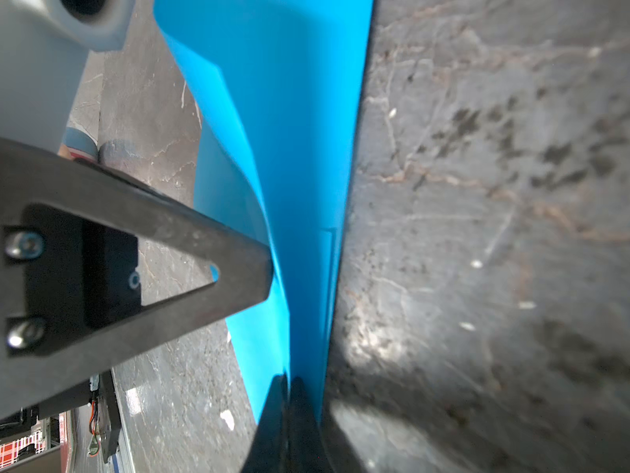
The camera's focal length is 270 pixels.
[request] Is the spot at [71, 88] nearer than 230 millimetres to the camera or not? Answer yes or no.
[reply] yes
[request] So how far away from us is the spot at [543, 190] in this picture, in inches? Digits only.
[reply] 2.2
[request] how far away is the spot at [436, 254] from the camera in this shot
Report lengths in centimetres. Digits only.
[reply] 6.7
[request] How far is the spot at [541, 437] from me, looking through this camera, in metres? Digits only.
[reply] 0.055
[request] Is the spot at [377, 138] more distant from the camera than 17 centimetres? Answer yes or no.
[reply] no
